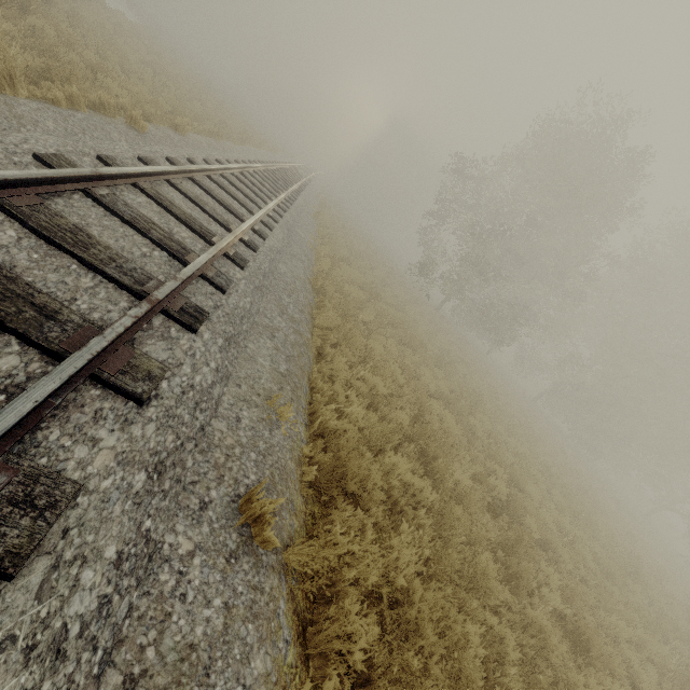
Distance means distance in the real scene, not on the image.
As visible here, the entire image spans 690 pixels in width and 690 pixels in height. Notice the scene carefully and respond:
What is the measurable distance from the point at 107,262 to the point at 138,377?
1.48 metres

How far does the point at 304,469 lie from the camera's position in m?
3.96

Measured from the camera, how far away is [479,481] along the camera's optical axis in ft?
26.4

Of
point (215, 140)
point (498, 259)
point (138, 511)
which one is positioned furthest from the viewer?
point (498, 259)

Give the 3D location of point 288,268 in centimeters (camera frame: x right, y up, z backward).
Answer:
(-136, 182, -827)

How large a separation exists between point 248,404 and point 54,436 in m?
1.80

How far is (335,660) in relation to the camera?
2.70m

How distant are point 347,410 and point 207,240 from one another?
3574 millimetres

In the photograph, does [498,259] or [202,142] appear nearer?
[202,142]

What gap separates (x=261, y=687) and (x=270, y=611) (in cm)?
39

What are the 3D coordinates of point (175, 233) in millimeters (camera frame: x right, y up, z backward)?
(-2478, 1629, -5035)

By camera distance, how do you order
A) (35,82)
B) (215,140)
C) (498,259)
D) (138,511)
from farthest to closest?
(498,259) > (215,140) > (35,82) > (138,511)

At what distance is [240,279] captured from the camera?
5.52 m

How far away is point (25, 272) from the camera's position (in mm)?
2711

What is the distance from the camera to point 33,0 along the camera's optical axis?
845cm

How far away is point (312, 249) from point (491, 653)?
11155mm

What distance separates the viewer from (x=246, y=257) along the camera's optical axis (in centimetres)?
639

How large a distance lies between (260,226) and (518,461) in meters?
10.5

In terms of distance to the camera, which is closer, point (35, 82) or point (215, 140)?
point (35, 82)

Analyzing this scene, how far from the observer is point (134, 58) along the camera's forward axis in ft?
47.5

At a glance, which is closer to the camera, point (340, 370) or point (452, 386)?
point (340, 370)

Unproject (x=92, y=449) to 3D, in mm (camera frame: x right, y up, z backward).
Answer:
(-1562, -643, -2131)

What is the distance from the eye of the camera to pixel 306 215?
16.7 meters
